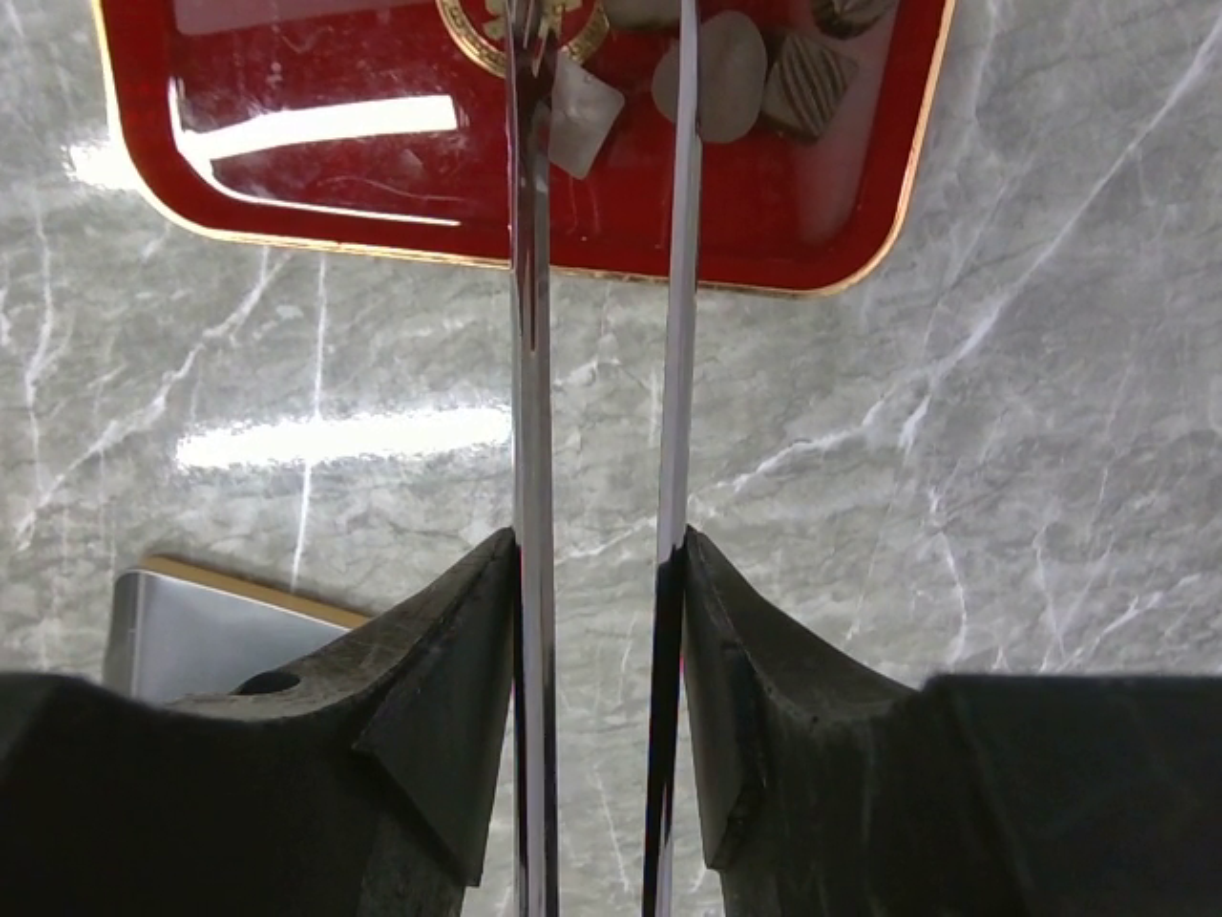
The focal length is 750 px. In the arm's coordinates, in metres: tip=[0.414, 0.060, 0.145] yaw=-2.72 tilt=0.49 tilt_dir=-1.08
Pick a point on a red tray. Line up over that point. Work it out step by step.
Red tray: pixel (287, 182)
Where the gripper would land: (627, 369)
Offset right in the picture ≈ -0.111 m
Offset up in the picture ≈ 0.064 m
Picture right, in the arm's axes = (cos(yaw), sin(yaw)) = (cos(-2.72), sin(-2.72)) = (-0.912, -0.409)
Picture up, in the arm's axes = (-sin(yaw), cos(yaw)) = (0.409, -0.912)
Move = offset right × picture right + offset up × picture up = -0.111 × (-0.912, -0.409) + 0.064 × (0.409, -0.912) = (0.127, -0.013) m
Target = tip + move = (0.414, 0.060) + (0.127, -0.013) = (0.541, 0.047) m
Length of the move = √(0.127² + (-0.013)²) = 0.128 m
Lined up to begin with (within 0.02 m)? 0.128 ≥ 0.02, so no
